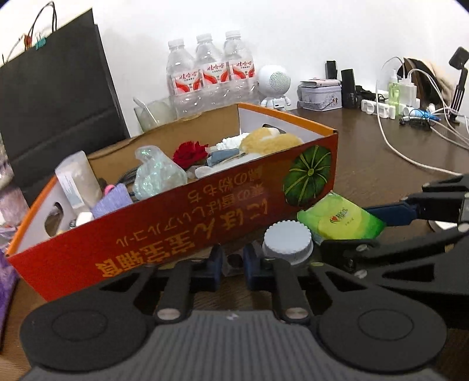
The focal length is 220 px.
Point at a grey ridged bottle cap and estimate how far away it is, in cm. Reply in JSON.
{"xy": [287, 243], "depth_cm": 15.6}
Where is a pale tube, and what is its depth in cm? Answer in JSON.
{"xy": [78, 179], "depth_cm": 24.5}
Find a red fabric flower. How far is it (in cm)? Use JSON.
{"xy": [190, 154], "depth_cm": 31.0}
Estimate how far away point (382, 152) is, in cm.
28.1
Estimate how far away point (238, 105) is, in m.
0.356
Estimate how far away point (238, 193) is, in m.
0.164
